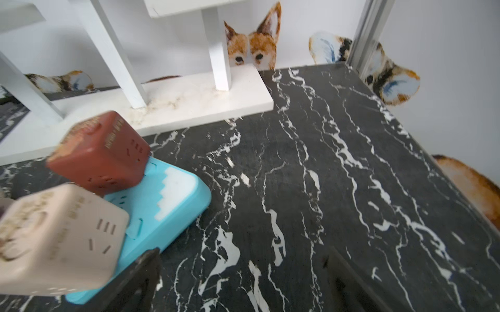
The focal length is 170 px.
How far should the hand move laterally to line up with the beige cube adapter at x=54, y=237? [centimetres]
Just about 11.7 cm left.
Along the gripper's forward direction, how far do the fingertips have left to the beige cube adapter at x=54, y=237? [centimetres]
1.2 cm.
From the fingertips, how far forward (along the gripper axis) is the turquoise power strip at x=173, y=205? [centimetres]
Something like 6.4 cm.
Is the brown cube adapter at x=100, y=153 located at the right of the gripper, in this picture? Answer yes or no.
no
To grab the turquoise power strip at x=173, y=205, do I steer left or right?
Pretty sure it's left.
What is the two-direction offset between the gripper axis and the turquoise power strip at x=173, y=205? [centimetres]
Shift 6.6 cm left and 2.1 cm down.
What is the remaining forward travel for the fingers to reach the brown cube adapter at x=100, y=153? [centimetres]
Approx. 7.5 cm.
